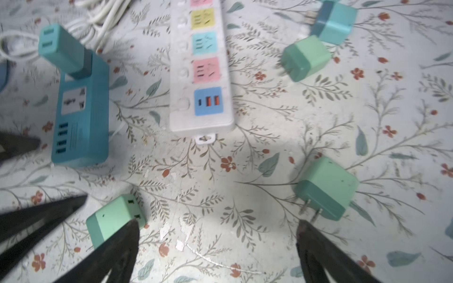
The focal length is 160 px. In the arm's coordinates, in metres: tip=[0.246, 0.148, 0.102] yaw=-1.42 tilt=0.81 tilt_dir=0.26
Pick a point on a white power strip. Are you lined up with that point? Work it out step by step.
White power strip: at (201, 73)
Where the gripper would land if lowered straight down: (226, 213)
Error right in the picture ≈ -0.027 m
Error up in the picture ≈ 0.157 m
Picture right, in the arm's axes = (cos(yaw), sin(yaw)) = (cos(-1.42), sin(-1.42)) = (0.150, -0.989)
Picture up, in the arm's axes = (-sin(yaw), cos(yaw)) = (0.989, 0.150)
Move = error right × picture right + error up × picture up = -0.027 × (0.150, -0.989) + 0.157 × (0.989, 0.150) = (0.151, 0.050) m
Target = tip + move = (0.246, 0.148) + (0.151, 0.050) = (0.397, 0.198) m
Distance to move = √(0.151² + 0.050²) = 0.159 m
Lined up (within 0.02 m)? 0.159 ≥ 0.02, so no
